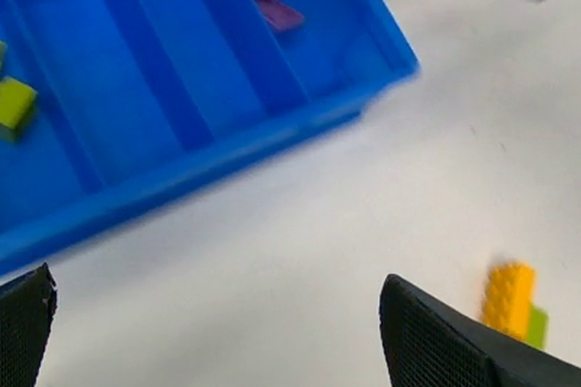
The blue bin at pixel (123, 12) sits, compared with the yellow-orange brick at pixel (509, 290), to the left in the photo.
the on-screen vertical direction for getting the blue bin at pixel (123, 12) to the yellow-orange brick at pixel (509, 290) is down
